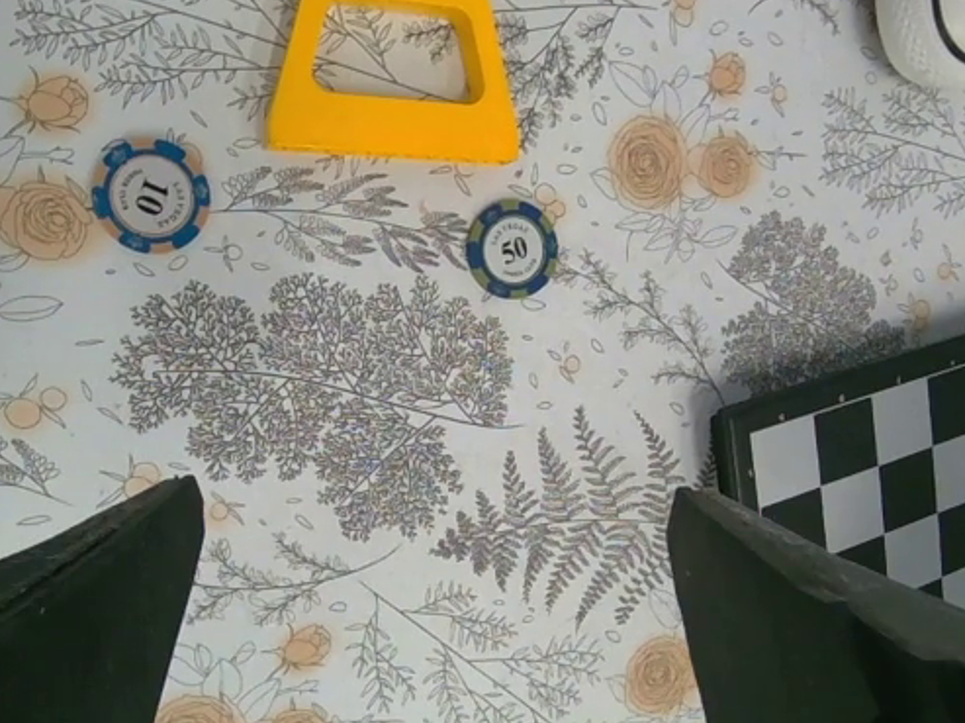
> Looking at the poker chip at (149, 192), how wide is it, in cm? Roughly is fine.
4 centimetres.
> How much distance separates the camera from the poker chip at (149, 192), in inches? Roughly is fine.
12 inches.
